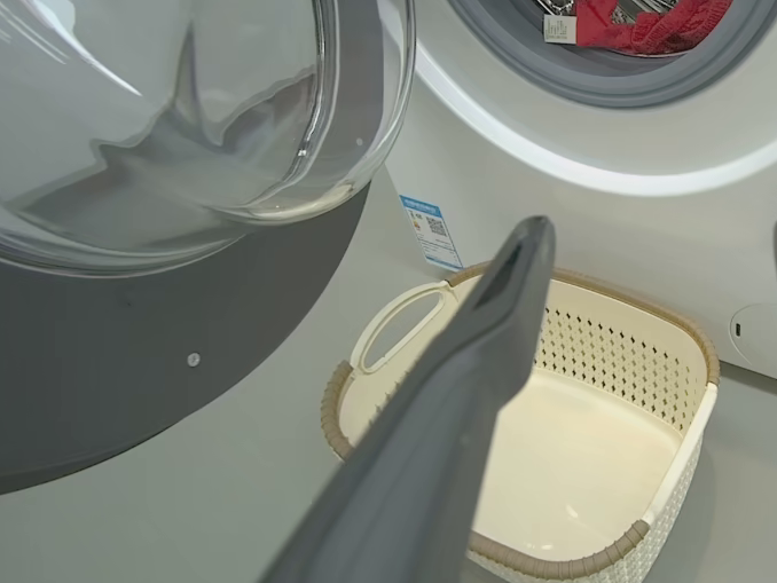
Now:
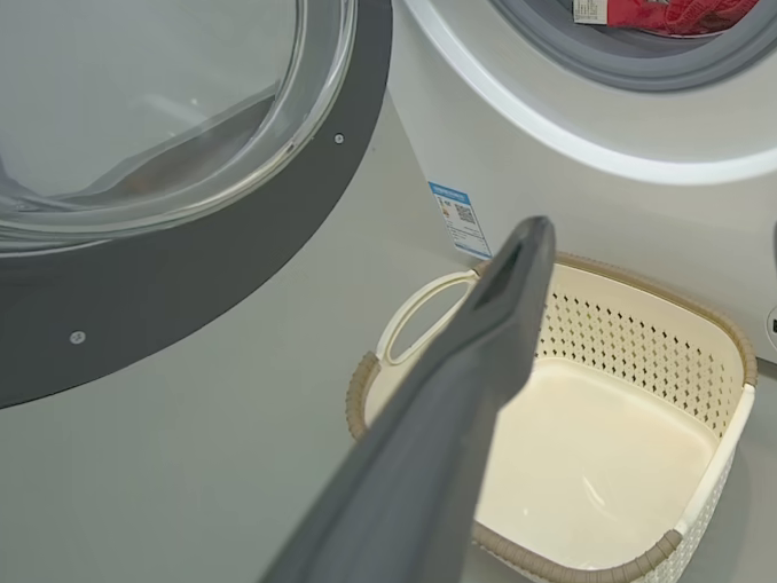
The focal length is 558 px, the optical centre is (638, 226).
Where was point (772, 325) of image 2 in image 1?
[735, 329]
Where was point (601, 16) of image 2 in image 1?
[570, 36]
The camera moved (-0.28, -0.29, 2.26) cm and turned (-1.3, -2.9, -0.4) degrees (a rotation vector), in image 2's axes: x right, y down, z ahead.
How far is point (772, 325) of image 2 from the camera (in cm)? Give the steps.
In image 1: (735, 329)
Lens distortion: small
Corrected for the turn = (735, 329) rotated by (1.3, 2.9, 0.4) degrees = (763, 318)
Disparity in x = 763 - 772 = -9 px, too small to triangulate
Depth ~ 49.5 cm
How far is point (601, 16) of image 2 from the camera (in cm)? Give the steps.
In image 1: (570, 36)
Lens distortion: small
Corrected for the turn = (570, 36) rotated by (1.3, 2.9, 0.4) degrees = (599, 22)
Disparity in y = 22 - 16 = 6 px, too small to triangulate
Depth ~ 46.6 cm
